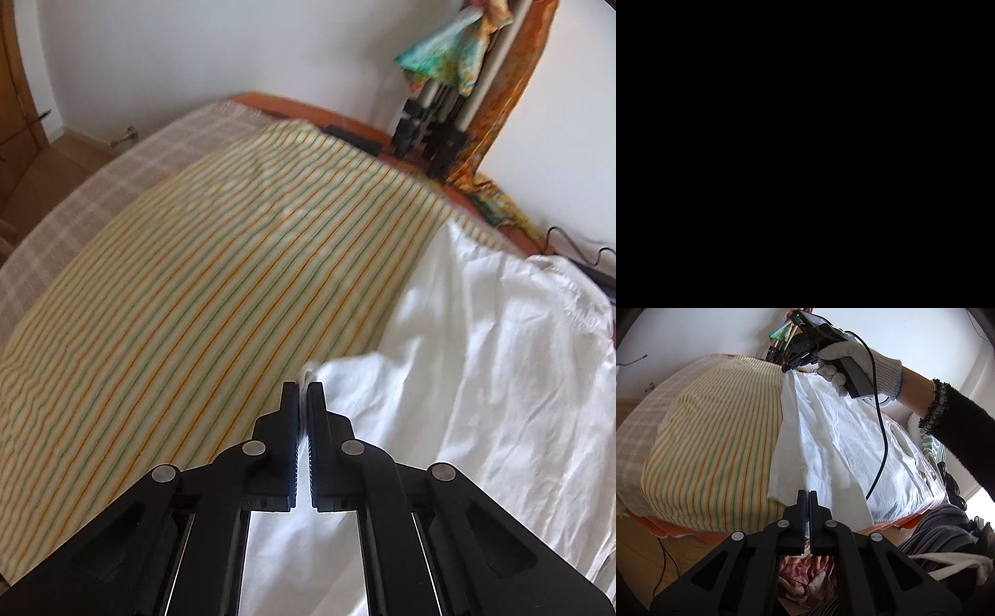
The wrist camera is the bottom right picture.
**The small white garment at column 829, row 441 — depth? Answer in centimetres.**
That's 23.3 centimetres.

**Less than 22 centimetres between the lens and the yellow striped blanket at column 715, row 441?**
Yes

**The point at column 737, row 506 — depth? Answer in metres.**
0.127 metres or so.

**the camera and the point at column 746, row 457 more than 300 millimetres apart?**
No

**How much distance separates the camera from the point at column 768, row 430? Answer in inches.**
The camera is 8.4 inches from the point at column 768, row 430.

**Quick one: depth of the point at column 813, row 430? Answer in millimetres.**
238 millimetres.

